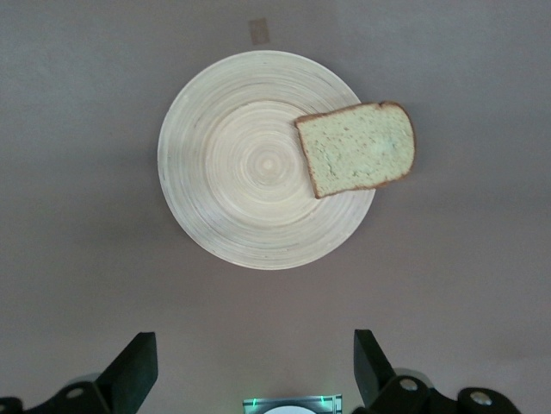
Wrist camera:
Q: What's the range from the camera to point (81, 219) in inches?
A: 20.4
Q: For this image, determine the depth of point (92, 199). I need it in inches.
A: 19.9
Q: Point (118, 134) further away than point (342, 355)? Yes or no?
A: No
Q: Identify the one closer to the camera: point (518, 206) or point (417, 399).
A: point (417, 399)
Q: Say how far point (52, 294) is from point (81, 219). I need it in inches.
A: 6.2
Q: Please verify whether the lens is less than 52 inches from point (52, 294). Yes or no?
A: Yes
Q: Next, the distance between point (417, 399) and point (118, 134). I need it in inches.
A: 19.4
